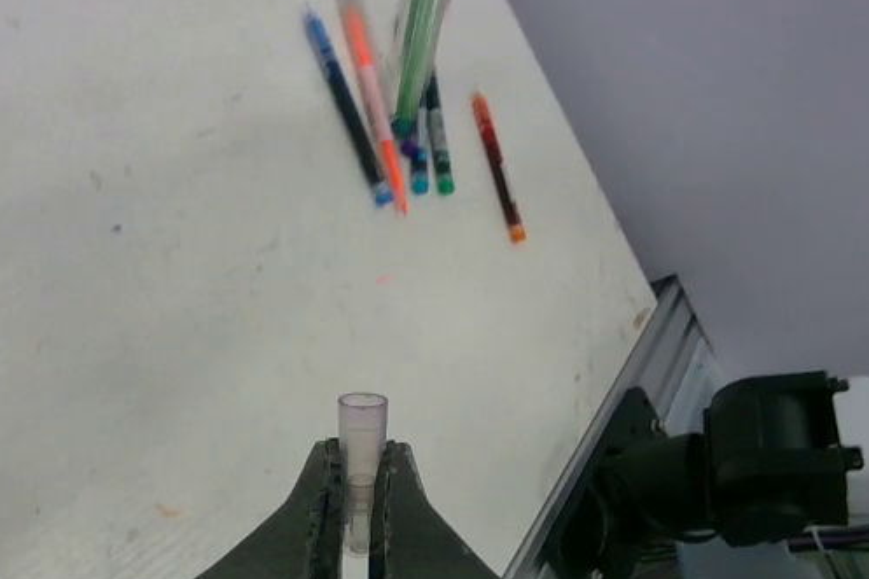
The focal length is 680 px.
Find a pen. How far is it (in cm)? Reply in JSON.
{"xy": [317, 30], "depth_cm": 38.5}
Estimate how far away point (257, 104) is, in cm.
34.0
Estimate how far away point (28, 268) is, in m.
0.24
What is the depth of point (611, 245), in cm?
61.0
